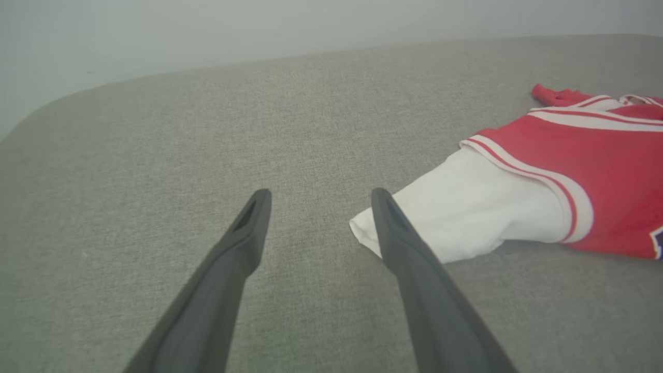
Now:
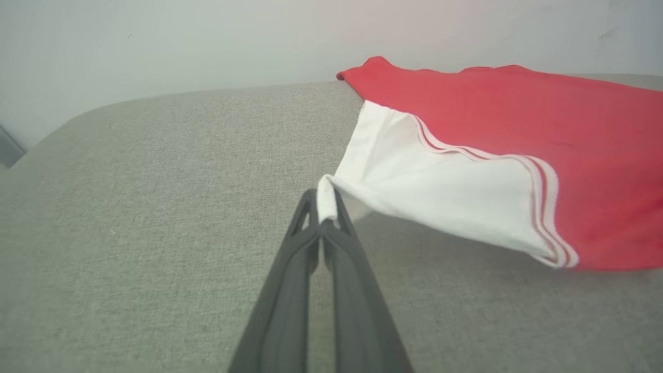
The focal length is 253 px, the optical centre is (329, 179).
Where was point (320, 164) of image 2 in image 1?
[299, 163]
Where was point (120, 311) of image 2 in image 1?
[103, 341]
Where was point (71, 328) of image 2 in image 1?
[57, 361]
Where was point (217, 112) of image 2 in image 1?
[185, 103]
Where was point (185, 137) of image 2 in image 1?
[151, 136]
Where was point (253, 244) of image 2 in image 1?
hidden
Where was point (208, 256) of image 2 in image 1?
[186, 276]
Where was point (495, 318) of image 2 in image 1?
hidden
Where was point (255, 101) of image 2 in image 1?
[226, 87]
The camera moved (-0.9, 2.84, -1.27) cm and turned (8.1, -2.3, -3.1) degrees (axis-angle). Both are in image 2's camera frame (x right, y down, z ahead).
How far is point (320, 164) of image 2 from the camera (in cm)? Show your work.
In image 1: (299, 163)
Lens distortion: small
With the camera's turn undone = (299, 163) rotated by (-8.1, 2.3, 3.1) degrees = (309, 197)
Shift in y = 197 - 164 = 33 px
Pixels from centre = 197 - 179 = 18 px
Depth = (focal length * move down - pixels from centre * move ahead) / shift = (253 * 2.84 - 18 * (-1.27)) / 33 = (718.52 - (-22.86)) / 33 = 741.38 / 33 = 22.5 cm
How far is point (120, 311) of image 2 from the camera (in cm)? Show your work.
In image 1: (103, 341)
Lens distortion: too large to triangulate
Depth ≈ 14.1 cm
